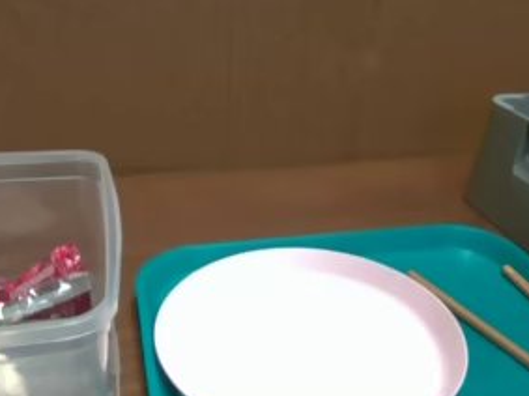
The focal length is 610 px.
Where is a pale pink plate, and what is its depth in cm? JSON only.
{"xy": [309, 346], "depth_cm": 37.6}
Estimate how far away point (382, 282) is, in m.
0.419
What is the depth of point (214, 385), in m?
0.337
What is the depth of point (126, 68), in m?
0.554
